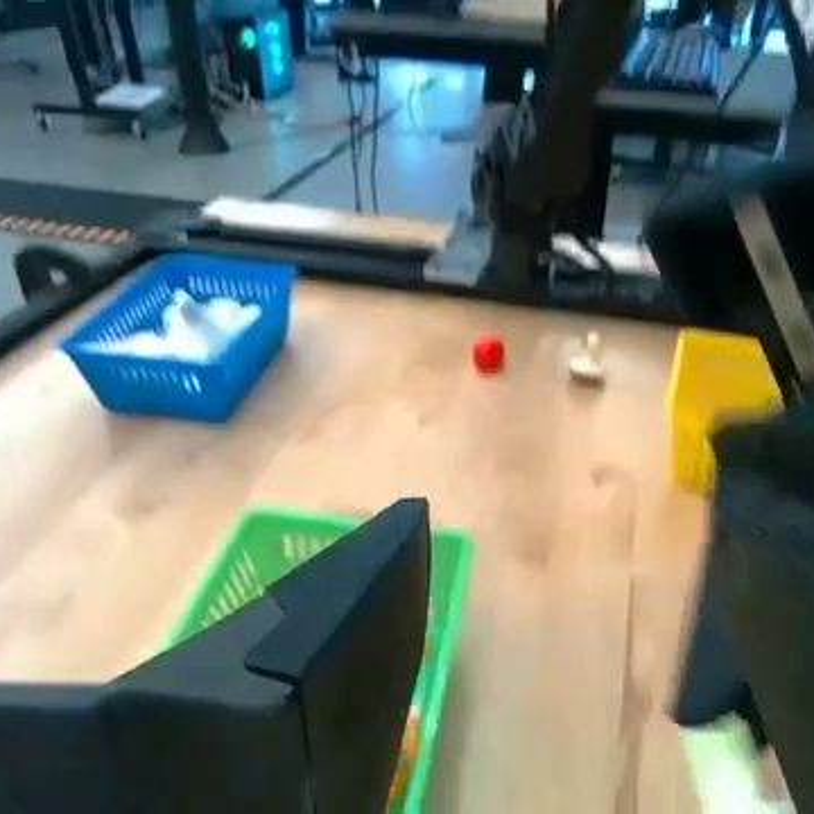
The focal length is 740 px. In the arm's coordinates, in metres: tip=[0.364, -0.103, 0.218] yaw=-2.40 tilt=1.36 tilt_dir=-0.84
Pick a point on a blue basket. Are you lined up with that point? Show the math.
Blue basket: at (172, 387)
Going straight down, the gripper lands: below the image
Offset right in the image ≈ -0.218 m
Offset up in the image ≈ 0.335 m
Image right, in the arm's axes = (cos(yaw), sin(yaw)) = (cos(-2.40), sin(-2.40)) = (-0.737, -0.675)
Image up, in the arm's axes = (-sin(yaw), cos(yaw)) = (0.675, -0.737)
Move = offset right * image right + offset up * image up = -0.218 * (-0.737, -0.675) + 0.335 * (0.675, -0.737) = (0.387, -0.100) m
New position = tip + move = (0.364, -0.103) + (0.387, -0.100) = (0.751, -0.203) m
Distance to move = sqrt(0.387^2 + (-0.100)^2) = 0.400 m
Lined up (within 0.02 m)? 0.400 >= 0.02, so no
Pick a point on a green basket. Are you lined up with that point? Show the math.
Green basket: at (279, 539)
Going straight down, the gripper lands: below the image
Offset right in the image ≈ -0.107 m
Offset up in the image ≈ 0.186 m
Image right, in the arm's axes = (cos(yaw), sin(yaw)) = (cos(-2.40), sin(-2.40)) = (-0.737, -0.675)
Image up, in the arm's axes = (-sin(yaw), cos(yaw)) = (0.675, -0.737)
Move = offset right * image right + offset up * image up = -0.107 * (-0.737, -0.675) + 0.186 * (0.675, -0.737) = (0.204, -0.065) m
New position = tip + move = (0.364, -0.103) + (0.204, -0.065) = (0.568, -0.168) m
Distance to move = sqrt(0.204^2 + (-0.065)^2) = 0.214 m
Lined up (within 0.02 m)? 0.214 >= 0.02, so no
